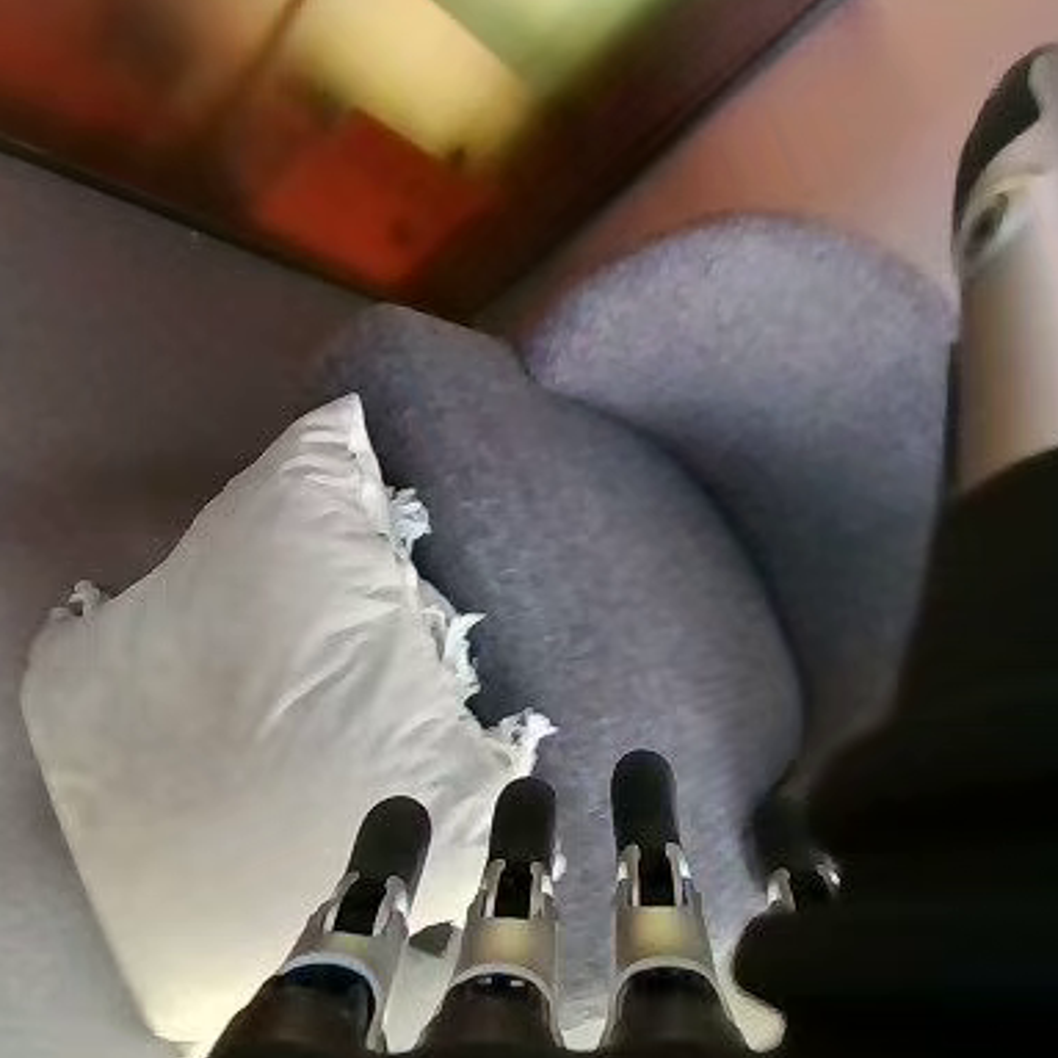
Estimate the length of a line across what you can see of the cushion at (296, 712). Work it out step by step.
Real span ~ 33.7 cm
Edge pixels: (68, 837), (456, 625)
Span in the image = sqrt((456 - 68)**2 + (837 - 625)**2) = 442 px
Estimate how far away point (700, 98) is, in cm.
134.9
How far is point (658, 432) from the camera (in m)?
1.041
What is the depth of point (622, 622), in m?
0.748
